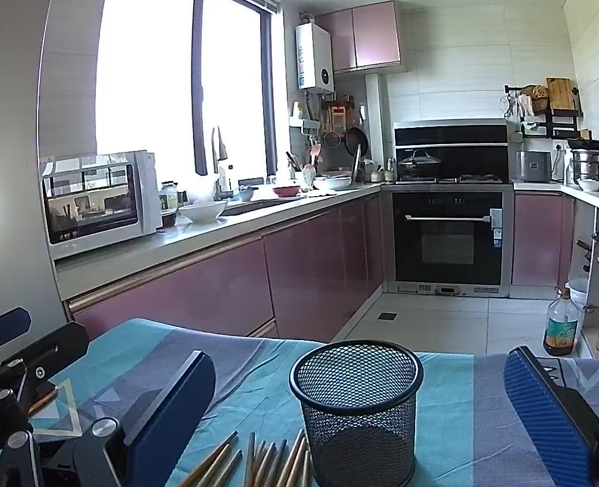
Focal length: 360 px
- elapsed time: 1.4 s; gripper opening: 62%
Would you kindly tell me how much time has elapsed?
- 1.4 s
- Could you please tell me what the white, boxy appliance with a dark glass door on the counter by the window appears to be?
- A microwave or countertop oven
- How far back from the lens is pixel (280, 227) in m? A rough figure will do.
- 1.3 m.
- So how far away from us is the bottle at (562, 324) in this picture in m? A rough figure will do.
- 1.3 m.
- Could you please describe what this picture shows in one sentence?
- A kitchen with pinkish-purple cabinets is seen from behind a table with a blue cloth, where a mesh cup and some thin sticks sit between dark gripper jaws.
